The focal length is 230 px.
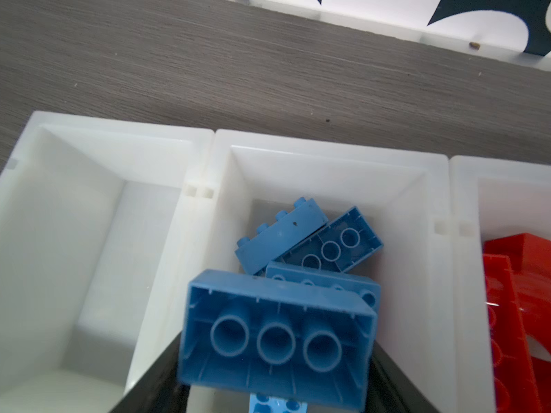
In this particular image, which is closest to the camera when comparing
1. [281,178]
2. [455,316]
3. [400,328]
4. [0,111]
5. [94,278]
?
[455,316]

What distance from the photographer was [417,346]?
9.8 cm

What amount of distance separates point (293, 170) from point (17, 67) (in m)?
0.371

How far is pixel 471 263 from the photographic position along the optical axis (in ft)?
0.323

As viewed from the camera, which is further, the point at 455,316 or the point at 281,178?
the point at 281,178

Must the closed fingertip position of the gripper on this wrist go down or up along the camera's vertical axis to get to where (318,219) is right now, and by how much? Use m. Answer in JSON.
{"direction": "up", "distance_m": 0.043}

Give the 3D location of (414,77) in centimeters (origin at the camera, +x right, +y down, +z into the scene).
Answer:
(13.6, -11.8, 22.7)

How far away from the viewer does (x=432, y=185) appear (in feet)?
0.360

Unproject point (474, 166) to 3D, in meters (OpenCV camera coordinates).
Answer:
(0.094, -0.018, 0.110)

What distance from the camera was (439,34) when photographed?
25.9 cm

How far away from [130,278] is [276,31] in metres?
0.274

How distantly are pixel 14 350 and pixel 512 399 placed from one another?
0.886ft

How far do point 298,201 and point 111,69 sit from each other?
26.4 cm

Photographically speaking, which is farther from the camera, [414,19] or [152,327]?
[414,19]

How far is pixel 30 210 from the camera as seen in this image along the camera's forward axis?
14.0cm

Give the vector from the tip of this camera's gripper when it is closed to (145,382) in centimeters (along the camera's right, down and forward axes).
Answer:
(-3.1, -0.9, -3.6)

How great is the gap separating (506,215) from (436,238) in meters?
0.061

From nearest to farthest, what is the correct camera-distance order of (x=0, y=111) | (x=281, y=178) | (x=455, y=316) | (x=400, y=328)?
(x=455, y=316)
(x=400, y=328)
(x=281, y=178)
(x=0, y=111)

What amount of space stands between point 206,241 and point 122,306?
4.87 inches

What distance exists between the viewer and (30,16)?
297mm

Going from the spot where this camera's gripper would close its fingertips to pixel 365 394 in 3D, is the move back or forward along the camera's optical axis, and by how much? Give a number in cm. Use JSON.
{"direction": "back", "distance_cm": 1.8}

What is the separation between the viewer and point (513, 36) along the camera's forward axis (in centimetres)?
23.9

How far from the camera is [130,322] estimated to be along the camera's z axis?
0.575 ft

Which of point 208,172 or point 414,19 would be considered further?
point 414,19

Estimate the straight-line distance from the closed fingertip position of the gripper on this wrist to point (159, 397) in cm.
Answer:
4.6

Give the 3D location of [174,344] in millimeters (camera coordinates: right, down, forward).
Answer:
(-32, 41, 73)

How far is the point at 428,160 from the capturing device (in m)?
0.113
